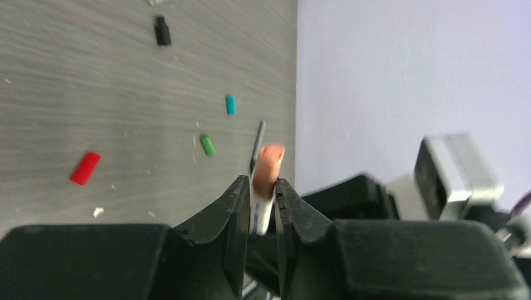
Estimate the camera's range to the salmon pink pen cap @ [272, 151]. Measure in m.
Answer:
0.131
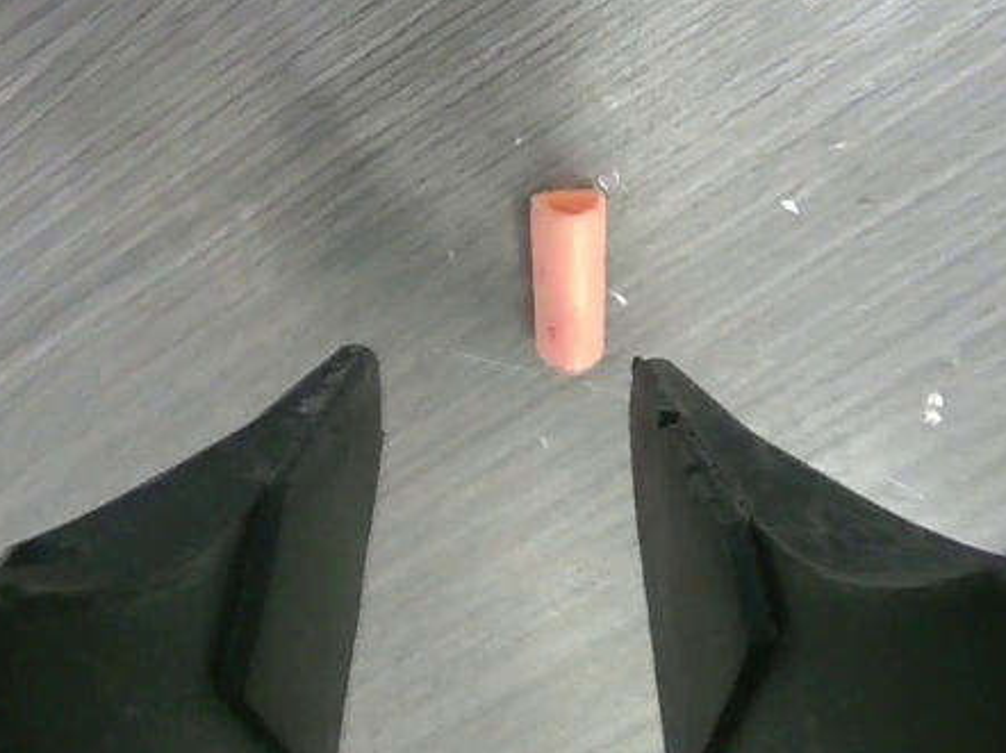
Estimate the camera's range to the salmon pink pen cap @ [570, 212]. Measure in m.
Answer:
0.163
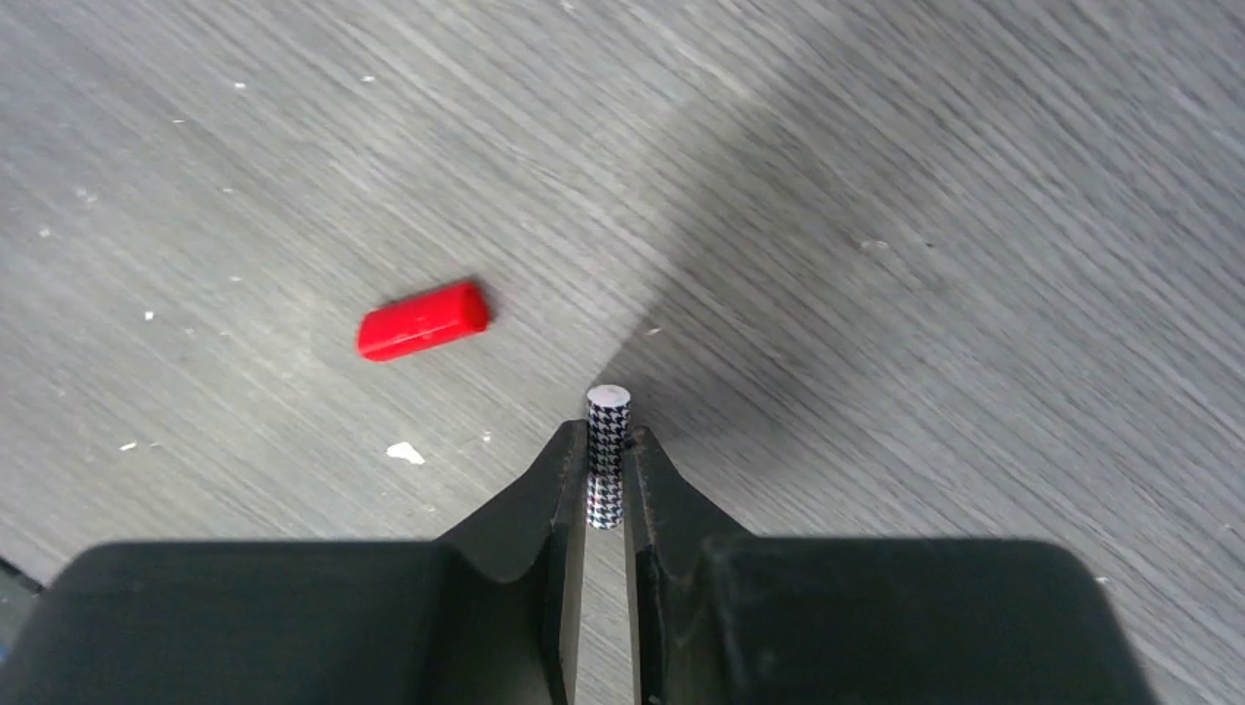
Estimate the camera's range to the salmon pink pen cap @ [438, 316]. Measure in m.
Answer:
0.142
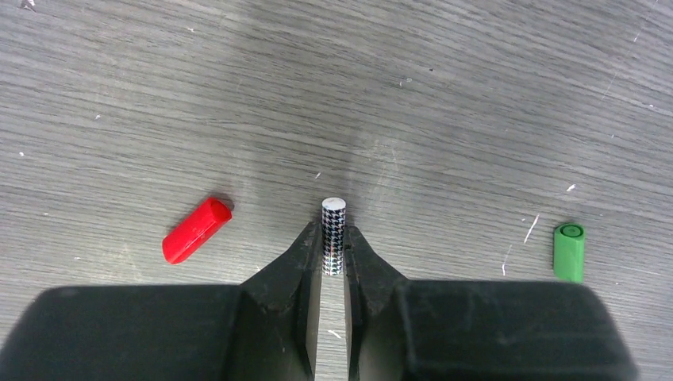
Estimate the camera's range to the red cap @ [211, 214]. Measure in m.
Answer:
0.132
